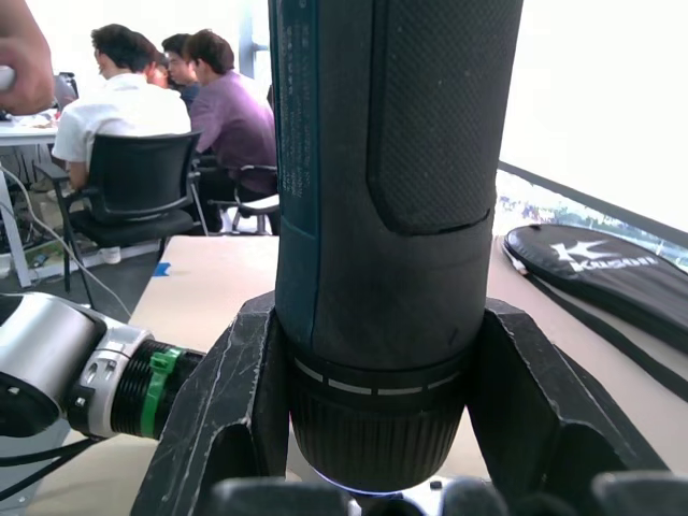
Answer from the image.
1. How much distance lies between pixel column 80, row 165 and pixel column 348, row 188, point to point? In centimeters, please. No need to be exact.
Roughly 178 cm.
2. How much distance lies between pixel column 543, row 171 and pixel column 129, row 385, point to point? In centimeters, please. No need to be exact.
Roughly 115 cm.
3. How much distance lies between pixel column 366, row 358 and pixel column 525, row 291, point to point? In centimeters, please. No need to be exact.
Roughly 58 cm.
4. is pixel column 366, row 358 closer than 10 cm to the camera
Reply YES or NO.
YES
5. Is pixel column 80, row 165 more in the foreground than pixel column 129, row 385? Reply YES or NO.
NO
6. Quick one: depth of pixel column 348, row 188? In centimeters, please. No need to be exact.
It's about 6 cm away.
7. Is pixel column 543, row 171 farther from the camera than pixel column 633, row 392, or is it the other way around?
Looks like pixel column 543, row 171.
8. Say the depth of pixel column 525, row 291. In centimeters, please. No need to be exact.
It's 60 cm away.
